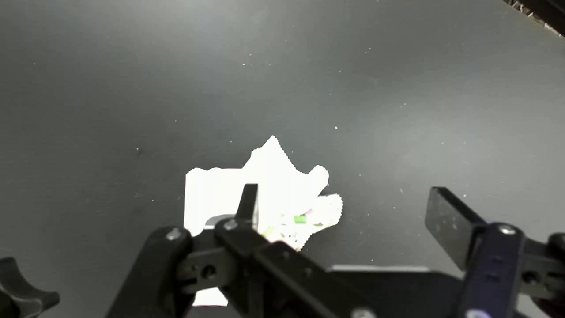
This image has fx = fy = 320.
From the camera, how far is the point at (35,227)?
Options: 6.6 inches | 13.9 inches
13.9 inches
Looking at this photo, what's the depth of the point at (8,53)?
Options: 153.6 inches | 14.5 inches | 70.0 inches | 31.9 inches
14.5 inches
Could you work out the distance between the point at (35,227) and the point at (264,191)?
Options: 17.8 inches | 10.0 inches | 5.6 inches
10.0 inches
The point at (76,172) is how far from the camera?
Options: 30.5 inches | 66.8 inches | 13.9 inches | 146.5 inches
13.9 inches
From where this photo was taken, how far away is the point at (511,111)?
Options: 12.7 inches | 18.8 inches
12.7 inches
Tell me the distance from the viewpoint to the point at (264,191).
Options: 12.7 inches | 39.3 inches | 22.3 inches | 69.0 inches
12.7 inches
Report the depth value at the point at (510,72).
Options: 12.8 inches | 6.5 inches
12.8 inches
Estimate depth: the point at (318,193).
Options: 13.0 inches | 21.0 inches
13.0 inches
